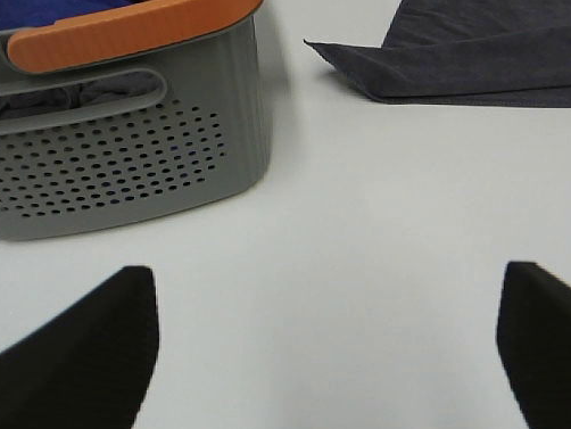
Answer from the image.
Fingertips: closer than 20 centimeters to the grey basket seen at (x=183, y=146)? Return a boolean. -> False
